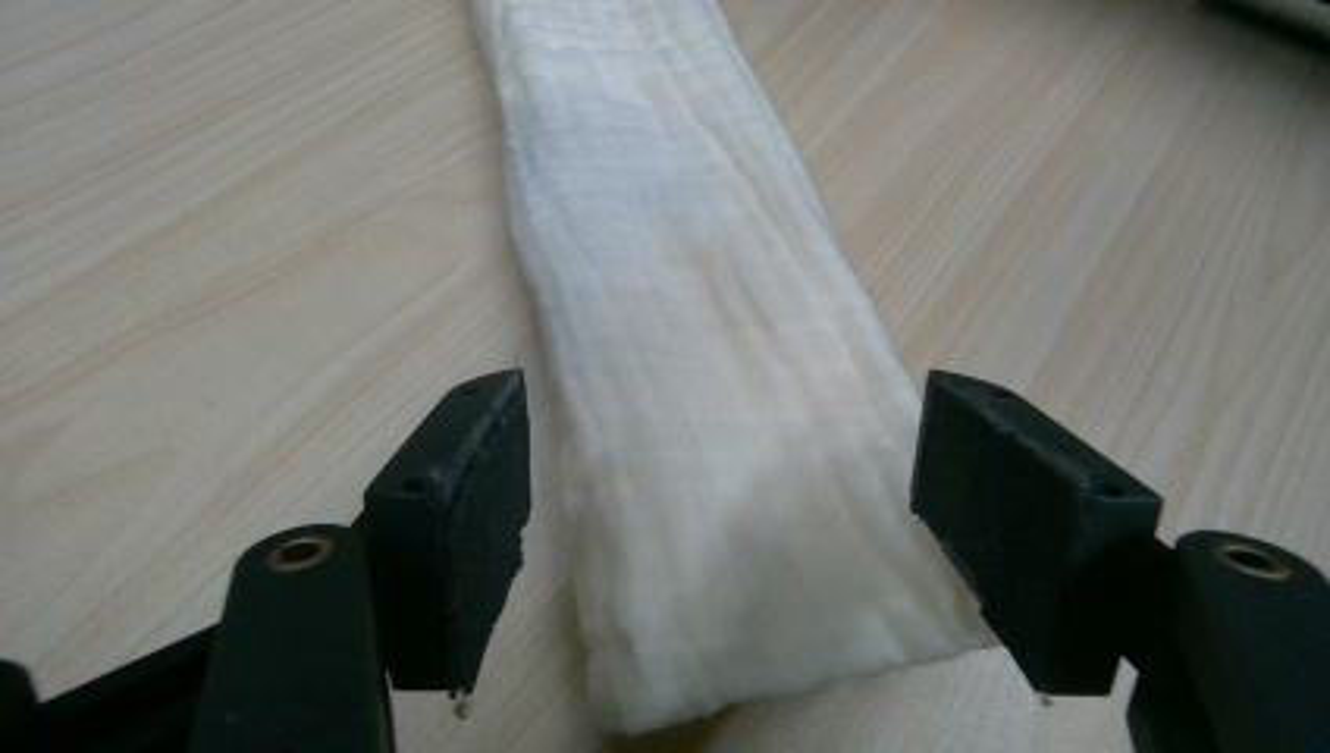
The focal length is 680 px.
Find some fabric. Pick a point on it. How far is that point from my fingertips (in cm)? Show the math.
Where the fingertips would meet: pixel (726, 415), depth ≈ 11.2 cm
Fabric: pixel (770, 585), depth ≈ 11.9 cm
Forward = object depth − fingertip depth = 11.9 − 11.2 = 0.7 cm
Right of the fingertips ≈ 0.8 cm
Down from the fingertips ≈ 3.0 cm
Straight-line distance = √(forward² + right² + down²) = √(0.7² + 0.8² + 3.0²) = 3.2 cm
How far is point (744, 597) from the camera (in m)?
0.121
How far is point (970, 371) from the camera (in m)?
0.160
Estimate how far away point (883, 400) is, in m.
0.135
